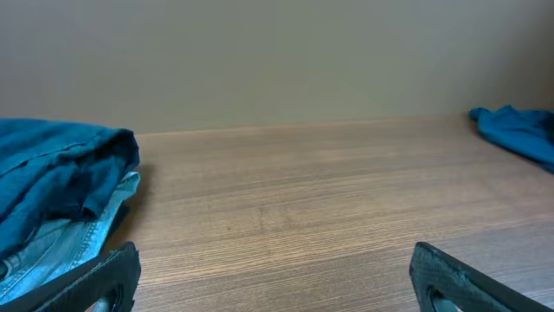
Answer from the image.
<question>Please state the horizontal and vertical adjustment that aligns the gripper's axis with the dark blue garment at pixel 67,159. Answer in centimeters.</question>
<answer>Left 22.7 cm and down 6.4 cm.</answer>
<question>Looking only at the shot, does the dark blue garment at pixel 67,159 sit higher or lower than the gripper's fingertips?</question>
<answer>Higher.</answer>
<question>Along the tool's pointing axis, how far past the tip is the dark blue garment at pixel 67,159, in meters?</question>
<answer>0.198 m.</answer>
